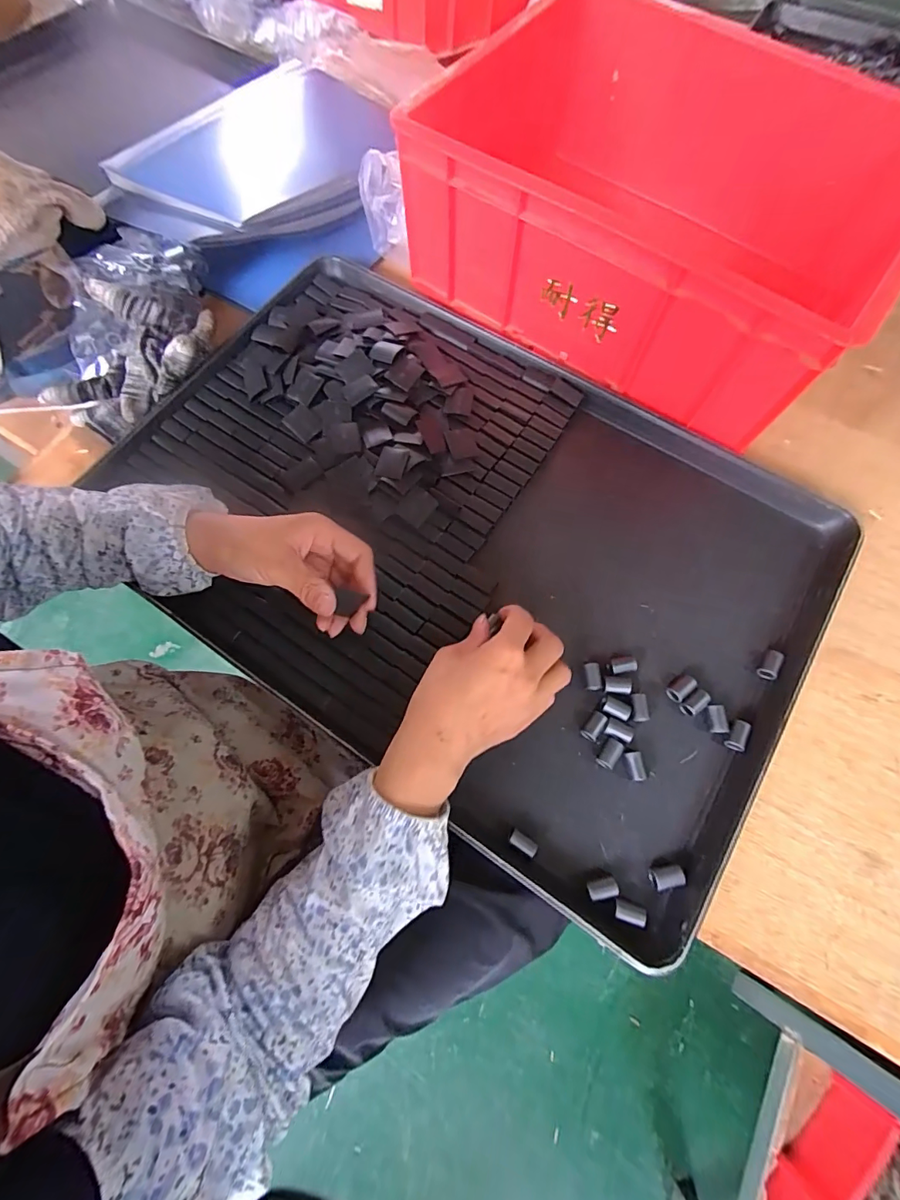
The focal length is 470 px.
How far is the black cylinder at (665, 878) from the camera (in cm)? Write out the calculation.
Edges: (649, 878), (686, 878)
Actual span ≈ 2.5 cm
Apparent span = 686 - 649 = 37 px
Depth = focal length · actual span / apparent span = 470 · 2.5 / 37 = 31.8 cm
